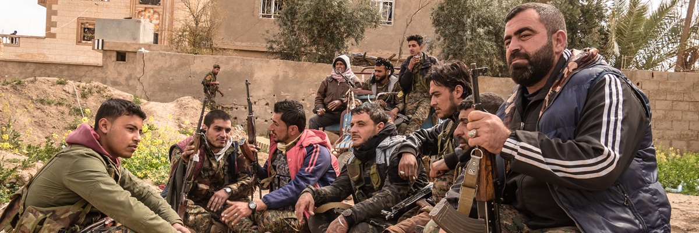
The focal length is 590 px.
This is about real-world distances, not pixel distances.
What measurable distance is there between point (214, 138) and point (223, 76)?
350 inches

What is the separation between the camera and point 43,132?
1366 centimetres

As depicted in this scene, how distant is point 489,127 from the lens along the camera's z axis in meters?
2.61

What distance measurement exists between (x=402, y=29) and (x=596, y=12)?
6058mm

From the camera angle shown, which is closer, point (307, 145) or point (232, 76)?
point (307, 145)

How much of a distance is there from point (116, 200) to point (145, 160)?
522 cm

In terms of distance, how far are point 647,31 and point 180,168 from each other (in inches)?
582

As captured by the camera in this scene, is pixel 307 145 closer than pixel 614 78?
No

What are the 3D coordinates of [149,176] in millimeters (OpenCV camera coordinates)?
(-2776, 839, 8180)

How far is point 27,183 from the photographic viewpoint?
3.85m

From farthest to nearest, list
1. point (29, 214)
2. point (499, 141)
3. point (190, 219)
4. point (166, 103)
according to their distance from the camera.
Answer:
point (166, 103) > point (190, 219) > point (29, 214) > point (499, 141)

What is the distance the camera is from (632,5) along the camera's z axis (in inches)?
642

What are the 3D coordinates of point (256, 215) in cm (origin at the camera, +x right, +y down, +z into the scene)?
(-86, 92, 542)

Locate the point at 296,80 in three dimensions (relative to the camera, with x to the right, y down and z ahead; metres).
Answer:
(-1.25, -0.84, 13.78)

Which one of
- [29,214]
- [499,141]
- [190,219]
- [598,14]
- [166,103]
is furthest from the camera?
[598,14]

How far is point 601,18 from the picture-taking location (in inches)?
655

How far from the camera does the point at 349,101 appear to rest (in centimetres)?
823

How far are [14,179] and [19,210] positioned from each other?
3706mm

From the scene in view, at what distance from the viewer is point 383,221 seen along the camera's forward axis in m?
4.64

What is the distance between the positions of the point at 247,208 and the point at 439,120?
2931 mm

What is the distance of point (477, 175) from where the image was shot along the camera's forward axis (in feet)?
9.35

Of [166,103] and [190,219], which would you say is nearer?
[190,219]

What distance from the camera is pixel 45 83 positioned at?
1536cm
